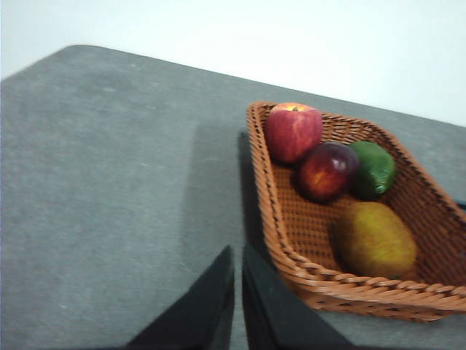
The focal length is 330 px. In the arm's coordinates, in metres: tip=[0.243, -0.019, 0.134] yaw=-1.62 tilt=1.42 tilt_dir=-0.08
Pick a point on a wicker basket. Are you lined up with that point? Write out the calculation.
Wicker basket: pixel (306, 240)
Going straight down, the gripper lands: below the picture
Gap right in the picture: about 0.083 m
Gap up in the picture: about 0.141 m
Picture right, in the arm's axes = (cos(yaw), sin(yaw)) = (cos(-1.62), sin(-1.62)) = (-0.049, -0.999)
Picture up, in the arm's axes = (-sin(yaw), cos(yaw)) = (0.999, -0.049)
Move = gap right * picture right + gap up * picture up = 0.083 * (-0.049, -0.999) + 0.141 * (0.999, -0.049) = (0.137, -0.090) m
New position = tip + move = (0.243, -0.019) + (0.137, -0.090) = (0.380, -0.109) m
Length of the move = sqrt(0.137^2 + (-0.090)^2) = 0.164 m
Lined up (within 0.02 m)? 0.164 >= 0.02, so no
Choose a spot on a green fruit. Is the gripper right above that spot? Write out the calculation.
Green fruit: pixel (373, 168)
Going straight down, the gripper lands: below the picture
Gap right in the picture: about 0.158 m
Gap up in the picture: about 0.221 m
Picture right, in the arm's axes = (cos(yaw), sin(yaw)) = (cos(-1.62), sin(-1.62)) = (-0.049, -0.999)
Picture up, in the arm's axes = (-sin(yaw), cos(yaw)) = (0.999, -0.049)
Move = gap right * picture right + gap up * picture up = 0.158 * (-0.049, -0.999) + 0.221 * (0.999, -0.049) = (0.213, -0.169) m
New position = tip + move = (0.243, -0.019) + (0.213, -0.169) = (0.456, -0.188) m
Length of the move = sqrt(0.213^2 + (-0.169)^2) = 0.272 m
Lined up (within 0.02 m)? 0.272 >= 0.02, so no
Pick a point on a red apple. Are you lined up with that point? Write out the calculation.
Red apple: pixel (293, 131)
Going straight down, the gripper lands: below the picture
Gap right in the picture: about 0.071 m
Gap up in the picture: about 0.253 m
Picture right, in the arm's axes = (cos(yaw), sin(yaw)) = (cos(-1.62), sin(-1.62)) = (-0.049, -0.999)
Picture up, in the arm's axes = (-sin(yaw), cos(yaw)) = (0.999, -0.049)
Move = gap right * picture right + gap up * picture up = 0.071 * (-0.049, -0.999) + 0.253 * (0.999, -0.049) = (0.249, -0.083) m
New position = tip + move = (0.243, -0.019) + (0.249, -0.083) = (0.492, -0.102) m
Length of the move = sqrt(0.249^2 + (-0.083)^2) = 0.262 m
Lined up (within 0.02 m)? 0.262 >= 0.02, so no
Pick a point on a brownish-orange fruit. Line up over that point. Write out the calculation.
Brownish-orange fruit: pixel (375, 239)
Going straight down, the gripper lands: below the picture
Gap right in the picture: about 0.124 m
Gap up in the picture: about 0.112 m
Picture right, in the arm's axes = (cos(yaw), sin(yaw)) = (cos(-1.62), sin(-1.62)) = (-0.049, -0.999)
Picture up, in the arm's axes = (-sin(yaw), cos(yaw)) = (0.999, -0.049)
Move = gap right * picture right + gap up * picture up = 0.124 * (-0.049, -0.999) + 0.112 * (0.999, -0.049) = (0.106, -0.129) m
New position = tip + move = (0.243, -0.019) + (0.106, -0.129) = (0.349, -0.148) m
Length of the move = sqrt(0.106^2 + (-0.129)^2) = 0.167 m
Already lined up (within 0.02 m)? 0.167 >= 0.02, so no
